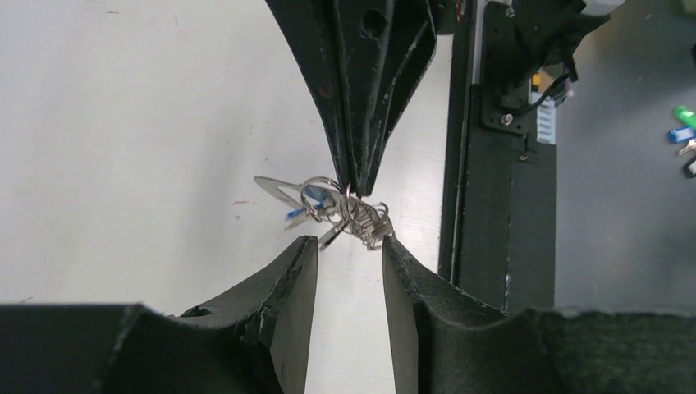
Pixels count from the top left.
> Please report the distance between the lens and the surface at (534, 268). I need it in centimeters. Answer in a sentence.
The surface at (534, 268) is at a depth of 44.1 cm.
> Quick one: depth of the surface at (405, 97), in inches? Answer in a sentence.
Seen from the camera, the surface at (405, 97) lies at a depth of 6.6 in.
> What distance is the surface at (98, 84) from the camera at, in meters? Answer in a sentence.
Seen from the camera, the surface at (98, 84) lies at a depth of 0.383 m.
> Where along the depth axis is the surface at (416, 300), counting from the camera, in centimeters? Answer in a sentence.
The distance from the camera to the surface at (416, 300) is 8.1 cm.
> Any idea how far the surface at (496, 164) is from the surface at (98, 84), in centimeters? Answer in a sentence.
The segment joining the surface at (496, 164) and the surface at (98, 84) has a length of 47.5 cm.
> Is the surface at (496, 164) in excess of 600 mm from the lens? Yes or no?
no
